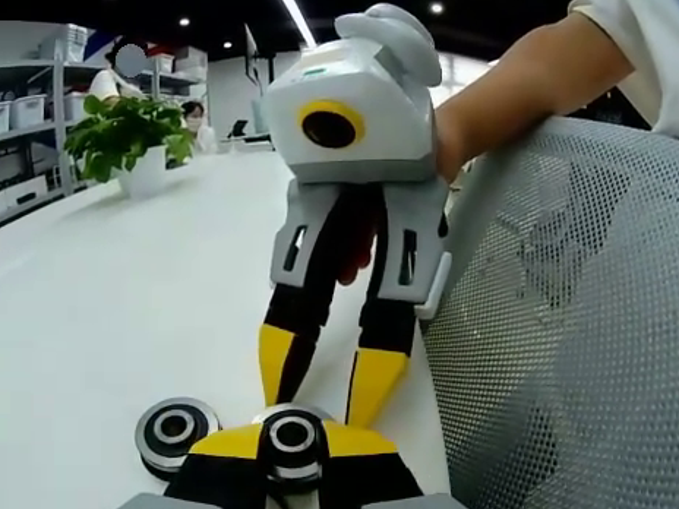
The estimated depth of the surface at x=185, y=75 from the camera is 328.4 centimeters.
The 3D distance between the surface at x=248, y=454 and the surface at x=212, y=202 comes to 56.9 centimeters.
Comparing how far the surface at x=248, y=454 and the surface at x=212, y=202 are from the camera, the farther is the surface at x=212, y=202.
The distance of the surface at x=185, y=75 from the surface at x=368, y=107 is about 446.1 centimeters.
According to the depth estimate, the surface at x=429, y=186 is 15.1 centimeters from the camera.
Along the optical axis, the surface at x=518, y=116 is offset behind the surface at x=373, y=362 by 8.4 centimeters.
